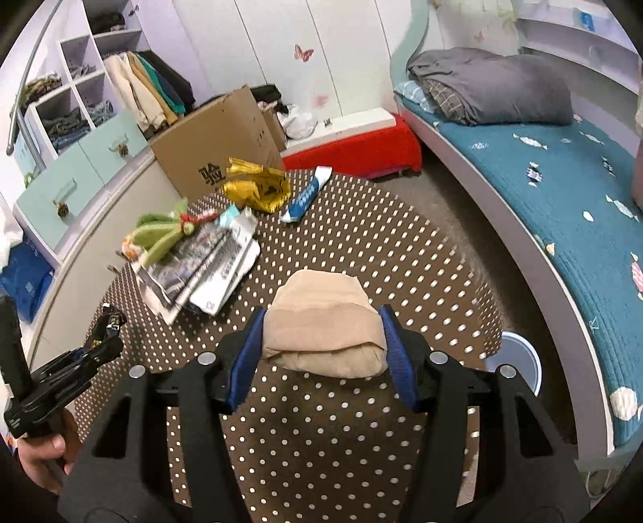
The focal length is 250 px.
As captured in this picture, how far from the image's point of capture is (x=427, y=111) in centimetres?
108.4

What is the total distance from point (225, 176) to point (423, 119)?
101.8 cm

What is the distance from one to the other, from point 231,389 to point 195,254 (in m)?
0.171

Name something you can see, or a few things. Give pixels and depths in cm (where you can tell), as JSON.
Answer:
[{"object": "crumpled yellow bag", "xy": [257, 189], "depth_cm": 30.8}, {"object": "large cardboard box", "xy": [217, 145], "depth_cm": 88.7}, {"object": "grey blanket", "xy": [494, 88], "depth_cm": 73.4}, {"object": "blue-covered bed", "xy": [563, 193]}, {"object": "blue-and-white tube", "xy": [308, 195], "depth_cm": 29.0}, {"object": "green plush toy", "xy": [159, 233], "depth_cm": 22.6}]

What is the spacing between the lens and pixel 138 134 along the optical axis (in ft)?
2.834

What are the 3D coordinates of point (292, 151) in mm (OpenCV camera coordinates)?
(-177, -546, 1334)

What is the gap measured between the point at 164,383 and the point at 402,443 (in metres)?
0.131

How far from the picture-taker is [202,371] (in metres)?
0.066

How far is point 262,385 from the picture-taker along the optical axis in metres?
0.160

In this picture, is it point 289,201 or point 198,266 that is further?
point 289,201

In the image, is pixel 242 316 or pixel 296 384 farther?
pixel 242 316

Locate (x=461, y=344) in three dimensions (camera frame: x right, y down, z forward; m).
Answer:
(0.091, 0.064, 0.136)

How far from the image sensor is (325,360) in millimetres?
101

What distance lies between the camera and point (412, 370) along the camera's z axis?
2.75 inches

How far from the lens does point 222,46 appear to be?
3.483 ft

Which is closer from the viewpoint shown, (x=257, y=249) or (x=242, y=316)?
(x=242, y=316)

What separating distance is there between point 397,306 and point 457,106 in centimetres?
106.3

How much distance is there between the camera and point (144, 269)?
0.778 ft
